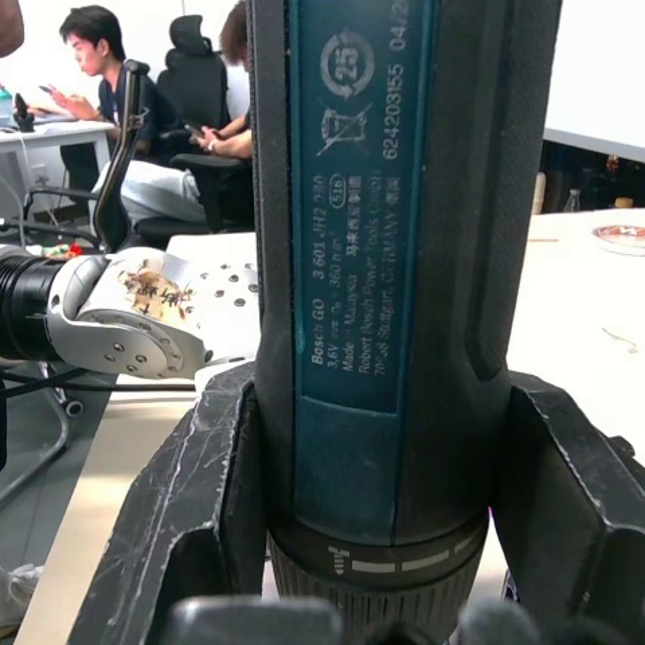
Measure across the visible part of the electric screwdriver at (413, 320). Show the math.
Actual size: about 3.1 cm
Edge pixels: (262, 320), (511, 320)
Apparent size = 511 - 262 = 249 px
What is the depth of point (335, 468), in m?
0.070
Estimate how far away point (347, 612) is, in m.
0.077
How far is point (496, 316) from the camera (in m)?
0.065
